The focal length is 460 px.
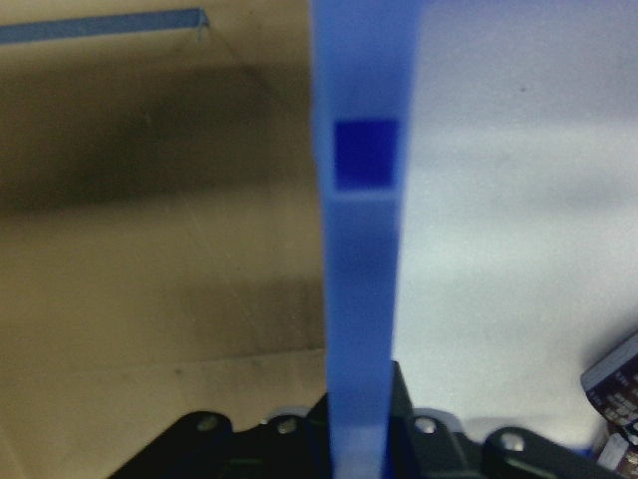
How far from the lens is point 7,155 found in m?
0.26

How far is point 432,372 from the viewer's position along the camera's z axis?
0.33 m

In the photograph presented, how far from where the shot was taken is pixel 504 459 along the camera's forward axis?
9.7cm
